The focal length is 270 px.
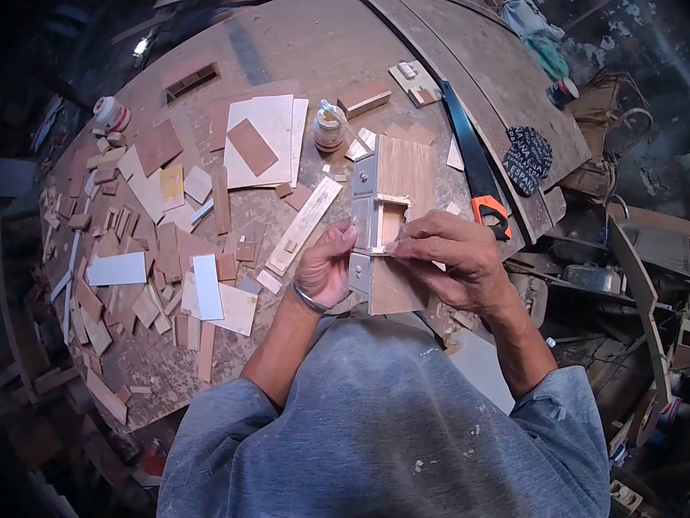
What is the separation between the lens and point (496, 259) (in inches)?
7.45

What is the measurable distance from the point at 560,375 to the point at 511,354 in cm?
8.5

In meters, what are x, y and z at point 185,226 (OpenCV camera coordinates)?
(-0.436, -0.091, 0.626)

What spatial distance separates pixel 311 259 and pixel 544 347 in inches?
12.53

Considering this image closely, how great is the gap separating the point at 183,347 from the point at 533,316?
1518 millimetres

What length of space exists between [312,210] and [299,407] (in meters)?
0.509

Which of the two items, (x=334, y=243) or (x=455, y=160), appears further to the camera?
(x=455, y=160)

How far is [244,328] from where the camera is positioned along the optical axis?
0.635m

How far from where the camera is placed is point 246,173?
2.056ft

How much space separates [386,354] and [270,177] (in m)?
0.514

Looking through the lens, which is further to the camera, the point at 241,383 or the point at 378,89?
the point at 378,89

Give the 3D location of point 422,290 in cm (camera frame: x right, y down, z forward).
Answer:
(8.2, 3.4, 27.4)

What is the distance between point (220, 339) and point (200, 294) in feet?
0.442

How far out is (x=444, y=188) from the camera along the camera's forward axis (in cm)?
70.1

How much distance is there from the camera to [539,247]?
1.184 m

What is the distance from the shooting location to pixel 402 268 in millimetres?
261

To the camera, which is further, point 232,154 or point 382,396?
point 232,154

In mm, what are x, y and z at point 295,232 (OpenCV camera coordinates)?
(-124, -66, 652)

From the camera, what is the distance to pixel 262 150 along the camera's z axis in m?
0.626

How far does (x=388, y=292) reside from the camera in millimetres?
255

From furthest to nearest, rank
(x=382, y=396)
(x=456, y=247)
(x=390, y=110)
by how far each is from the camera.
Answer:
1. (x=390, y=110)
2. (x=382, y=396)
3. (x=456, y=247)

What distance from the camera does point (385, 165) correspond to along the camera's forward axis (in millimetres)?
237

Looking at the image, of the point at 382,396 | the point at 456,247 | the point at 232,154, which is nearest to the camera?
the point at 456,247
